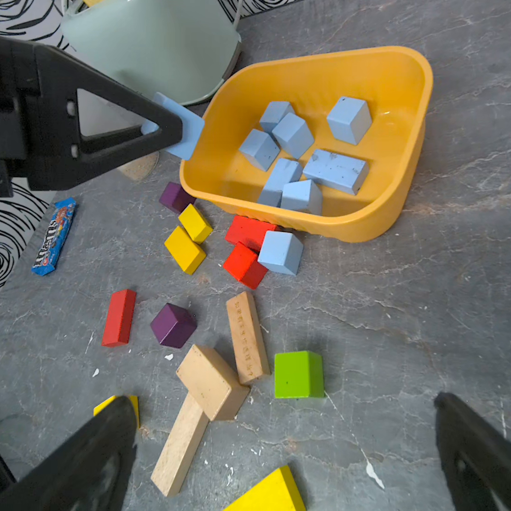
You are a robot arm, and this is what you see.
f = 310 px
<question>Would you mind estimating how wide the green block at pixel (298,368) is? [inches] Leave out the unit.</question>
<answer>1.5</answer>
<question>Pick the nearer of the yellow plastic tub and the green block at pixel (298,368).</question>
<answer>green block</answer>
